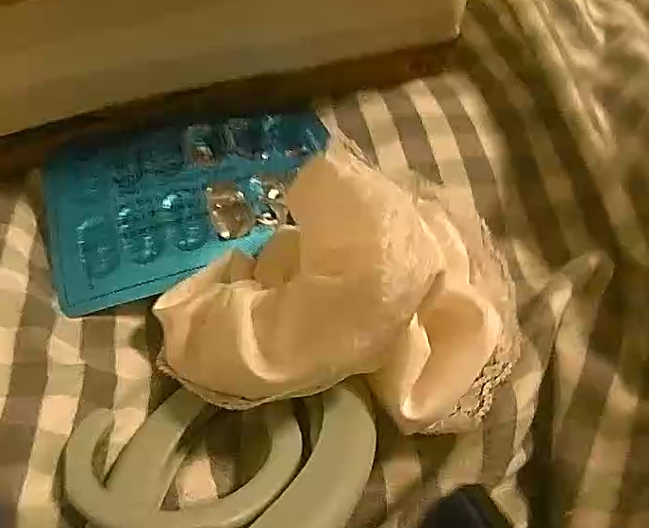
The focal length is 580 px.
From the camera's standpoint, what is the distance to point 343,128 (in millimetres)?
193

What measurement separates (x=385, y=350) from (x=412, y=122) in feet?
0.322

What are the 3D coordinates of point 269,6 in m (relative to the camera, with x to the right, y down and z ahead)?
(-0.014, -0.077, 0.161)

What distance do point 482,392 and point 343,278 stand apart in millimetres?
44

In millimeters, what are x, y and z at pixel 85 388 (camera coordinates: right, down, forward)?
(-56, 29, 127)

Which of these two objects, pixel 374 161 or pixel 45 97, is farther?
pixel 374 161

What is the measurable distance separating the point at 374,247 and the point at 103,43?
99 millimetres

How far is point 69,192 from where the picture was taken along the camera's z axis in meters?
0.170

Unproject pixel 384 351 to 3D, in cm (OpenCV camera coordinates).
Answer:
(1.3, 1.9, 12.4)

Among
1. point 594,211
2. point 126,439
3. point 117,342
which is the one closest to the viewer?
point 126,439

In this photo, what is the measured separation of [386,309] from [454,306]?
0.025 m

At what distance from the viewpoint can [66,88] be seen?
0.518 feet

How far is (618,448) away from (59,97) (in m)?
0.183

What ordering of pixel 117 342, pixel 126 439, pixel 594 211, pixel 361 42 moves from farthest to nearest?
pixel 361 42, pixel 594 211, pixel 117 342, pixel 126 439

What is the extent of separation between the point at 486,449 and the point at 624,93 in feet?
0.460

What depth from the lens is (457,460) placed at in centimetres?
12.5

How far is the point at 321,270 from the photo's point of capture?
12.3cm

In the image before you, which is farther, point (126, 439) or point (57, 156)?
point (57, 156)

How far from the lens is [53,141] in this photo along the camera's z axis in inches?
6.84

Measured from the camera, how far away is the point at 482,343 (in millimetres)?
133

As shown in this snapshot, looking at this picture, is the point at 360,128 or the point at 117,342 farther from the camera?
the point at 360,128

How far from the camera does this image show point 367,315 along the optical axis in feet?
0.386

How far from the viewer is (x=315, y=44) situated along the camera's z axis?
180 mm
